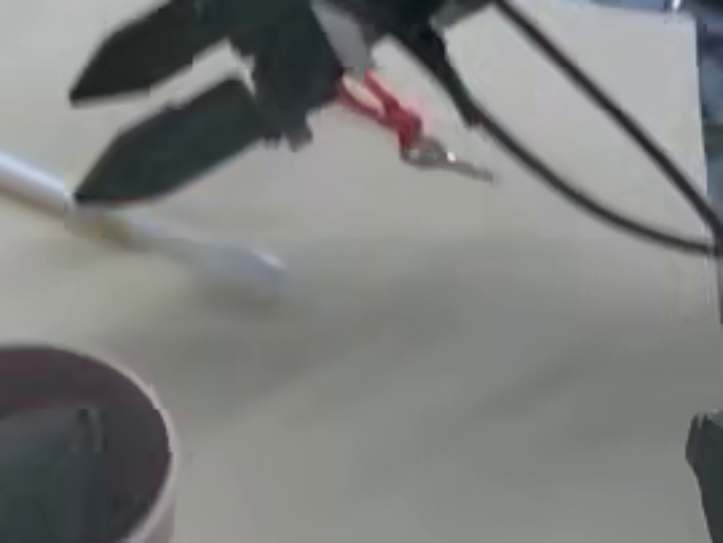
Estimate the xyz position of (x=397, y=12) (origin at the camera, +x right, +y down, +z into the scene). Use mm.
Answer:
(12, -91, 383)

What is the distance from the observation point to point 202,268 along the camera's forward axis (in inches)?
17.81

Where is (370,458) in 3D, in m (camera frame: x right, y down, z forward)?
(0.003, 0.069, 0.384)

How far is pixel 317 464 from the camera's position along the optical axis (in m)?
0.38

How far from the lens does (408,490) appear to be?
0.38 metres

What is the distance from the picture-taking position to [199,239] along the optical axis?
466 mm

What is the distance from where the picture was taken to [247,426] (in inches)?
15.24

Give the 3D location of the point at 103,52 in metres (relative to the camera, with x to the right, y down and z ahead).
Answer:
(-0.100, -0.084, 0.413)

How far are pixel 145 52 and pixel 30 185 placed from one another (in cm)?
10.8

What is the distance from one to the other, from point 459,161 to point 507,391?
15.4 cm

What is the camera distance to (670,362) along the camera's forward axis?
44.0 centimetres

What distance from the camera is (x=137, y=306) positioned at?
16.95 inches

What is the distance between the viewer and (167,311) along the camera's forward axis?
0.43 m

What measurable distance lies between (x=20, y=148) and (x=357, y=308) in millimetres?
188

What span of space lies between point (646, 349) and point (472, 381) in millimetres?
79

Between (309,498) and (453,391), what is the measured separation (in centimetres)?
8.0

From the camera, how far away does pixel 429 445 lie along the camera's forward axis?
1.286 feet

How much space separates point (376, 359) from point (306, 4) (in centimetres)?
14.1
